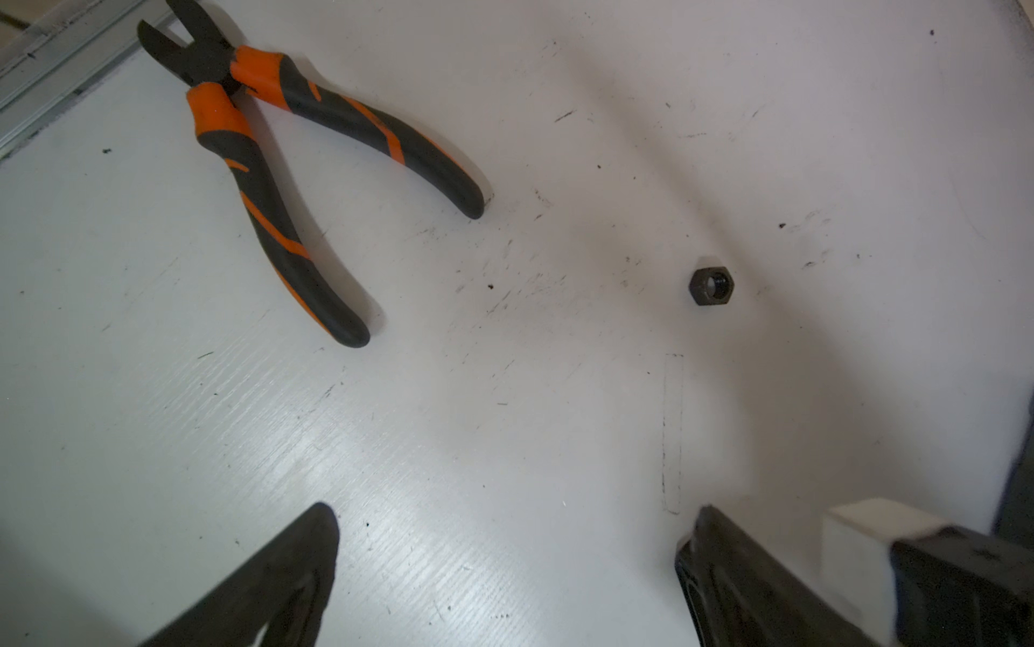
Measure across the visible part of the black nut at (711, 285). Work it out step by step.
Physical size ≈ 2.5 cm
Edge pixels: (689, 287), (733, 284)
Size in the image = √((733 − 689)² + (287 − 284)²) = 44 px
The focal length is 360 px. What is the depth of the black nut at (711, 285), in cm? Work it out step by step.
Distance = focal length × physical size ÷ size in the image = 360 × 2.5 ÷ 44 = 20.5 cm
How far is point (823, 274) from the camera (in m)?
0.237
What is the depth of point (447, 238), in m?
0.187
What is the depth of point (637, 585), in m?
0.212
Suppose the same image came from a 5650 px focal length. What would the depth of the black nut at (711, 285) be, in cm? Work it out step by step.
Distance = focal length × physical size ÷ size in the image = 5650 × 2.5 ÷ 44 = 321.0 cm
